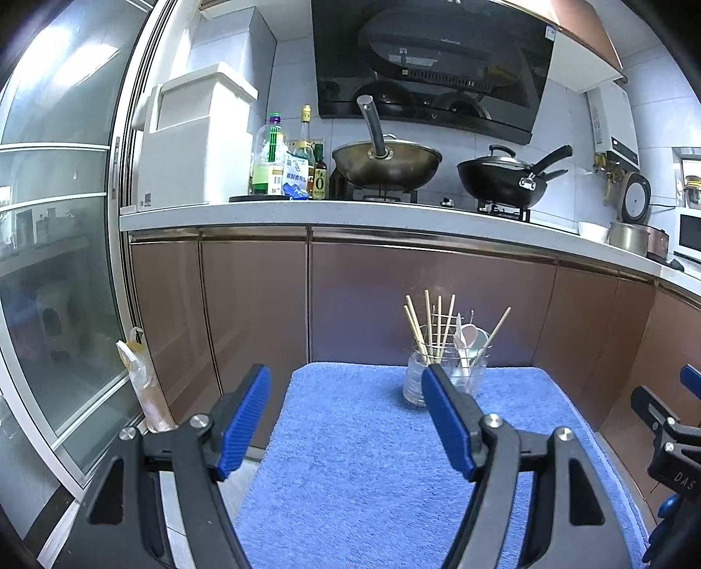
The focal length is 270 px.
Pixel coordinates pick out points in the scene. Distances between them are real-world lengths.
pixel (x=232, y=206) ↔ pixel (x=409, y=104) distance:
773 mm
viewer distance to pixel (x=139, y=278):
568 mm
viewer distance to pixel (x=164, y=128):
448 mm
pixel (x=263, y=422) distance from viewpoint:
668 mm
Euclidean pixel (x=139, y=278)–pixel (x=263, y=422):
526 mm
estimated depth of pixel (x=402, y=432):
383 mm
